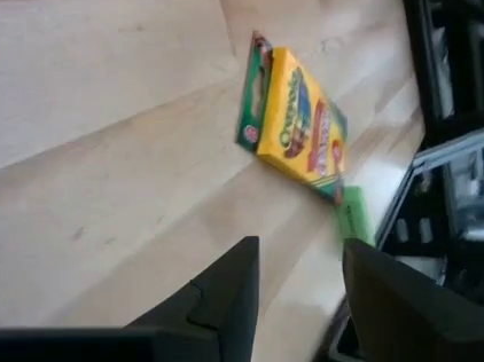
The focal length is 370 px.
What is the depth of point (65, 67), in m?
0.123
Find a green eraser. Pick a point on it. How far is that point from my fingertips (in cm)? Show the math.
Where the fingertips would meet: at (302, 251), depth ~ 11.0 cm
Green eraser: at (352, 207), depth ~ 29.1 cm
Ahead = object depth - fingertip depth = 29.1 - 11.0 = 18.1 cm
Right of the fingertips ~ 5.6 cm
Down from the fingertips ~ -0.3 cm
Total distance = sqrt(ahead**2 + right**2 + down**2) = sqrt(18.1**2 + 5.6**2 + (-0.3)**2) = 18.9 cm
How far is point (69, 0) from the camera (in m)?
0.124
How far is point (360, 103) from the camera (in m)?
0.348
